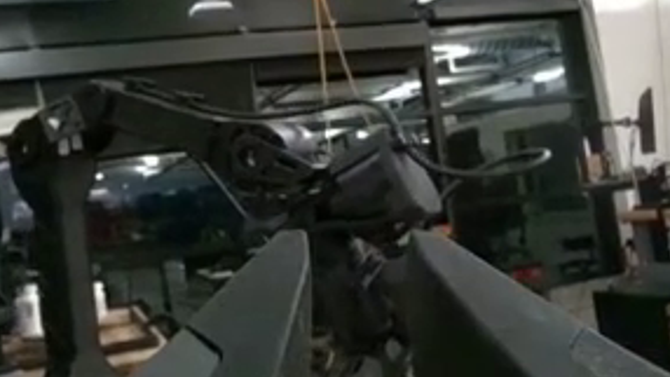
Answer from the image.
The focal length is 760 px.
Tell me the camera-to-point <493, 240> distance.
16.5 feet
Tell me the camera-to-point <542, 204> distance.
16.7 feet
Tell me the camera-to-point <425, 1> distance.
16.9 feet
